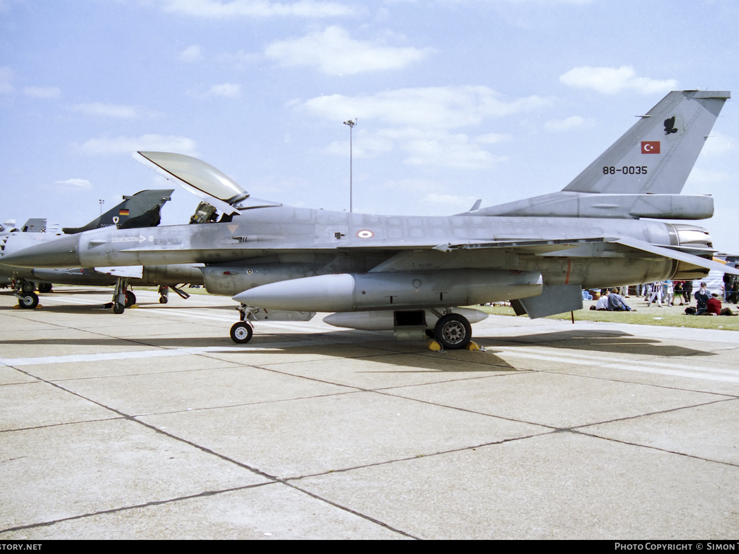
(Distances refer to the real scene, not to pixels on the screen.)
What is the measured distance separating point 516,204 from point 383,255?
9.15 feet

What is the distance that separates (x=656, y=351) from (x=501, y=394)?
4949mm

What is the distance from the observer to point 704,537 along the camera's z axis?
2.97 metres

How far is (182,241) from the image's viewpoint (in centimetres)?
1074

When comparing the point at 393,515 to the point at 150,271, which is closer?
the point at 393,515

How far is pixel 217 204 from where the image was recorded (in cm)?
1079

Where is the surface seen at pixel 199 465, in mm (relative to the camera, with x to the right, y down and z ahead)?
(-1170, 1292, 4131)

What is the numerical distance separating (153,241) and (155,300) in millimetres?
16529

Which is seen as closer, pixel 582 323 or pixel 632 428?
pixel 632 428

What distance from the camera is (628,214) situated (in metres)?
11.4

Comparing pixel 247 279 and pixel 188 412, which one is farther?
pixel 247 279

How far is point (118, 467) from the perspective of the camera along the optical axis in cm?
408

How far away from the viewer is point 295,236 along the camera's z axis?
1065cm

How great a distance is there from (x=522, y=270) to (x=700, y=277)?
3659 mm

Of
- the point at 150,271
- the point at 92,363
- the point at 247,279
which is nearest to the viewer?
the point at 92,363

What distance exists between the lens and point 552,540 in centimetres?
293

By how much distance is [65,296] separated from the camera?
28.9 m

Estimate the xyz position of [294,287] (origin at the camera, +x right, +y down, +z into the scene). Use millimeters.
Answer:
(-1202, 168, 9593)

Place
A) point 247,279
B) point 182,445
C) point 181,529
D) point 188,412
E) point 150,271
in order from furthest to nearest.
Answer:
point 150,271
point 247,279
point 188,412
point 182,445
point 181,529

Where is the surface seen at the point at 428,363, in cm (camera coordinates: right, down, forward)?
(87, 128, 888)

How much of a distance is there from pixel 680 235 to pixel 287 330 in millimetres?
8306

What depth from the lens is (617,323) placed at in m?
15.0

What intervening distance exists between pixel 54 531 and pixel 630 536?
290 cm
